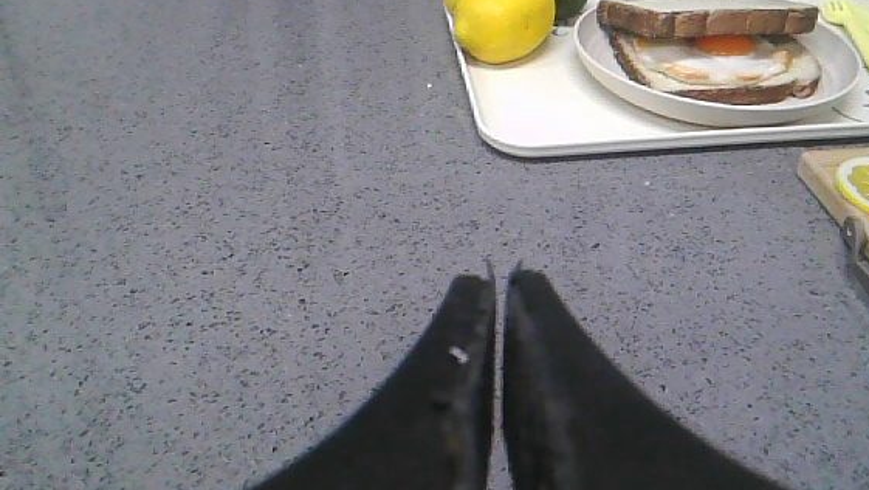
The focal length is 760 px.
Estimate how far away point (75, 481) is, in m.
0.272
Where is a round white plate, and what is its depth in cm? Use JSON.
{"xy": [838, 59], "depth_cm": 55.0}
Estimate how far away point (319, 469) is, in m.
0.068
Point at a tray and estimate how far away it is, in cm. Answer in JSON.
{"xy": [538, 106], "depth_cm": 51.5}
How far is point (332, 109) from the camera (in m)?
0.503
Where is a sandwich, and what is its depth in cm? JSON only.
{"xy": [714, 48], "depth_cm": 52.7}
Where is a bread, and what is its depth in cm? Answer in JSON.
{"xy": [659, 16], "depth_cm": 50.0}
